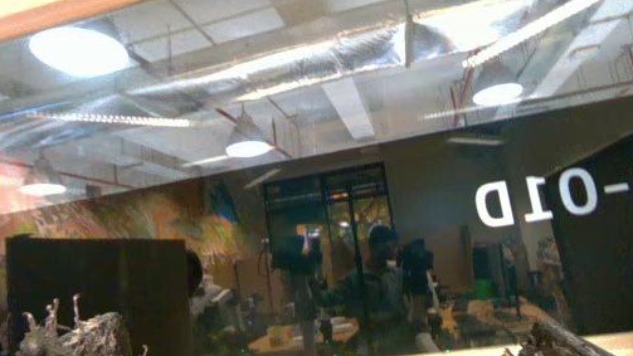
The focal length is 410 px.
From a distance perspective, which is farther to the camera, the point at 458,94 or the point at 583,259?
the point at 458,94

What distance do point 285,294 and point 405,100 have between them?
48.7cm

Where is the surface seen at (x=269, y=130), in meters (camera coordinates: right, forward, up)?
(-0.105, 0.939, 0.108)

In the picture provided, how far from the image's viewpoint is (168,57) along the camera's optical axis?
1083 mm

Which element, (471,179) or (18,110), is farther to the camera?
(18,110)

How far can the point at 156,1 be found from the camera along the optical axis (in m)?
1.097

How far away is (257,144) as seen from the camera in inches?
36.90

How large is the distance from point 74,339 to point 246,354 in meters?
0.859

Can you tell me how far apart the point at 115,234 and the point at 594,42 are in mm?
1125

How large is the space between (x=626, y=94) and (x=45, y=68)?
140.5 cm

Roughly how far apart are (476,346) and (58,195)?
1033 millimetres

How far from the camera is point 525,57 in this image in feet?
2.713

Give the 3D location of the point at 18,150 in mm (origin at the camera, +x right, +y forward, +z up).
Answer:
(-796, 1114, 73)

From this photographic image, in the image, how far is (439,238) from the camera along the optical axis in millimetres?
798

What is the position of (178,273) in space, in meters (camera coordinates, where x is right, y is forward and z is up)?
(-0.310, 0.925, -0.216)

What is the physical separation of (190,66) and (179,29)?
107 mm

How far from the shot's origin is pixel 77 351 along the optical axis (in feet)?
0.249

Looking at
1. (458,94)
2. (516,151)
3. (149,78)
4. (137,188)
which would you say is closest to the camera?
(516,151)

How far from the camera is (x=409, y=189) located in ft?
2.719

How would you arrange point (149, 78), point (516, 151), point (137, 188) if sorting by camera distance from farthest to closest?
1. point (149, 78)
2. point (137, 188)
3. point (516, 151)

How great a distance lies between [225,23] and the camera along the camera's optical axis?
1.052m

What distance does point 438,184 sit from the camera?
0.817 meters

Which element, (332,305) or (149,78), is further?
(149,78)
